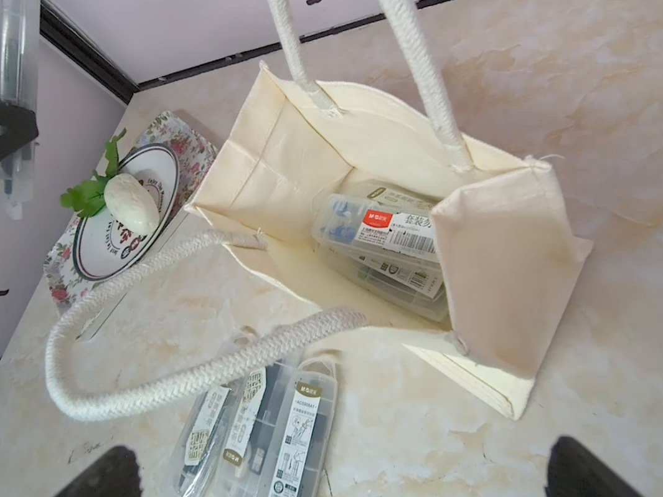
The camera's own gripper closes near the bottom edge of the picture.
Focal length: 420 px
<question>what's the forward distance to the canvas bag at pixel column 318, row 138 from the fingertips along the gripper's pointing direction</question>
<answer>Around 0.280m forward.</answer>
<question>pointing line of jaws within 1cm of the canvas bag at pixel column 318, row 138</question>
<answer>no</answer>
